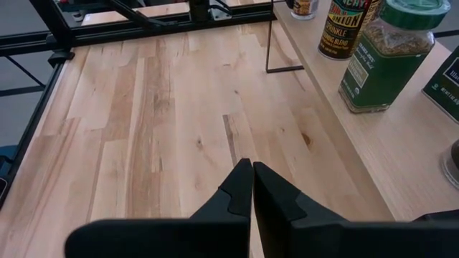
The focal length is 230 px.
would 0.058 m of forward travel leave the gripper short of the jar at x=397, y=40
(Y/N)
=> Y
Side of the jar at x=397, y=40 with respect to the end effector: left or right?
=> right
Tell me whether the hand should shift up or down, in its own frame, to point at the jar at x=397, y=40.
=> up
